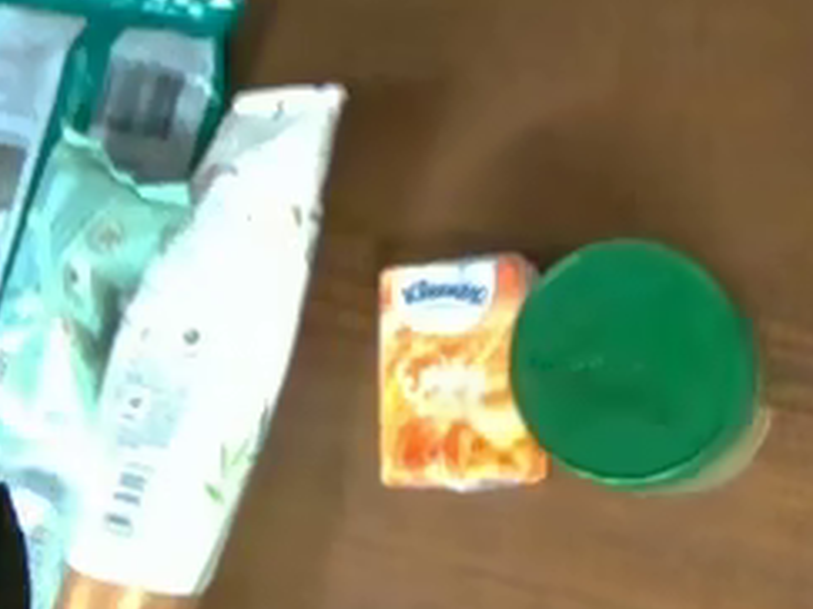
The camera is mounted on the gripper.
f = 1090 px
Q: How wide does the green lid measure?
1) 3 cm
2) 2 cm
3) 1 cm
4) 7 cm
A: 4
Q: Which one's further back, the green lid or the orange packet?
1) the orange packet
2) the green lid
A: 1
